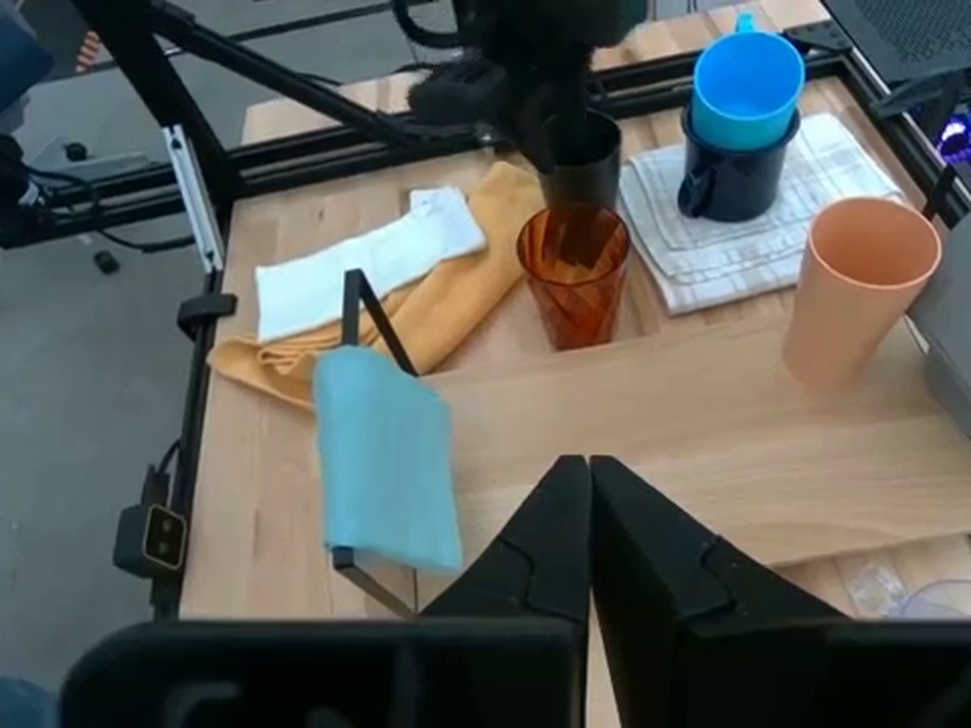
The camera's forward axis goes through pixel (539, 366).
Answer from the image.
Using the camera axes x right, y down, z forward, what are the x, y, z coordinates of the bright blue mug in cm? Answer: (18.6, -25.0, 55.0)
